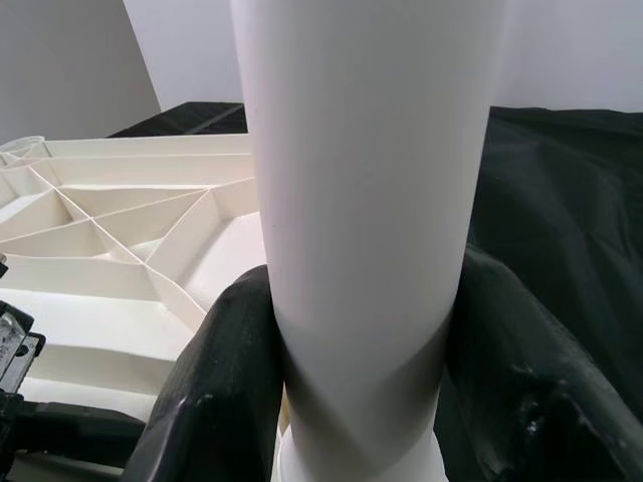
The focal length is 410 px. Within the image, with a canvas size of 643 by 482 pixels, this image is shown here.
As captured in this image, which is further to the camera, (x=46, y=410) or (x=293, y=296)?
(x=46, y=410)

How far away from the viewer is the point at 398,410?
0.240ft

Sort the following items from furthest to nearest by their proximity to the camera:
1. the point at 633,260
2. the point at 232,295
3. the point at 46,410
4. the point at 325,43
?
the point at 633,260
the point at 46,410
the point at 232,295
the point at 325,43

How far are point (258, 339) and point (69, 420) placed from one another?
207 millimetres

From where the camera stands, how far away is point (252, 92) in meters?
0.059

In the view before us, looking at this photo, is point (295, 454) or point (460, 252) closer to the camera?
point (460, 252)

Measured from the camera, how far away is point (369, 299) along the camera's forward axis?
6.1 centimetres

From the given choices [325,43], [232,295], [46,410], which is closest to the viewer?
[325,43]

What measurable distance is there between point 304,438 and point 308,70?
0.070m

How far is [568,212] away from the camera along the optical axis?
15.81 inches

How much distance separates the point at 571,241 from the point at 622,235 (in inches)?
1.95

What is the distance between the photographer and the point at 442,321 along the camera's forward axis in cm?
6.9

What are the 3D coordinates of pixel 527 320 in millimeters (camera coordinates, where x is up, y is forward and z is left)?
(-13, 61, -31)

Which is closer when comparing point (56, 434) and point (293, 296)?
point (293, 296)

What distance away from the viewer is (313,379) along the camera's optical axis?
0.072 m

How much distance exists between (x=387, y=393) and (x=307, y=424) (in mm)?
20

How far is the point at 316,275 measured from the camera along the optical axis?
6.1 centimetres

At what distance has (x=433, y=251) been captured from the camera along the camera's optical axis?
0.199ft

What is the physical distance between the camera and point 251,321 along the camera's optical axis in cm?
6.6

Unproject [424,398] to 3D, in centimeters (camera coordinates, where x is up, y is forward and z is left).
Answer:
(-3.0, 7.6, -1.9)

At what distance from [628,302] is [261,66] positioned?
33.1cm

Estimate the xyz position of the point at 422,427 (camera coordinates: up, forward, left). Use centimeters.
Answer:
(-3.8, 8.0, -2.0)
